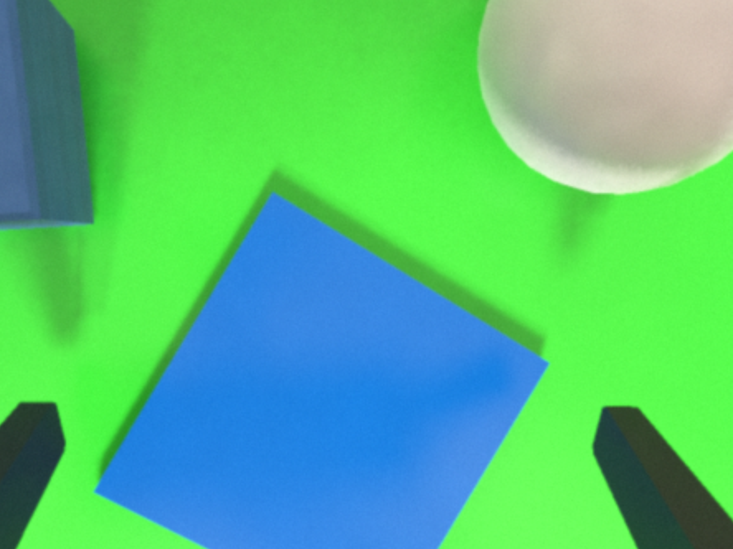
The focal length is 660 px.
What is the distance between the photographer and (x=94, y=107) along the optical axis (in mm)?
141

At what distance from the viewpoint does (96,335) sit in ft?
0.471

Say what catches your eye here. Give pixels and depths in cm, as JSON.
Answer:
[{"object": "ball", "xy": [639, 40], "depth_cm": 10.6}, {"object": "tile", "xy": [322, 419], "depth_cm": 15.0}]

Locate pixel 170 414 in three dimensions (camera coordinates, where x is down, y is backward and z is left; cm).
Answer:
(3.1, -14.3, 4.4)

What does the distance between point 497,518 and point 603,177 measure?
8.9 cm

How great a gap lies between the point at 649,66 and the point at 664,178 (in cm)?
2.5

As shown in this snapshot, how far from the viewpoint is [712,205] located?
170 mm

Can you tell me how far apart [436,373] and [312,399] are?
0.097 feet

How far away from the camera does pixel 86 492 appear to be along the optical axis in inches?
5.71

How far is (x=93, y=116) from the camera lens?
14.1 cm

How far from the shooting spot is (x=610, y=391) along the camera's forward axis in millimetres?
168

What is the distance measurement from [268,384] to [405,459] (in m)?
0.037

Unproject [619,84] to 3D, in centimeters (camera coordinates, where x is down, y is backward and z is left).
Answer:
(-3.1, -11.0, -4.1)

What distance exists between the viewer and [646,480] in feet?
0.365

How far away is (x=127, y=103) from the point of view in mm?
142
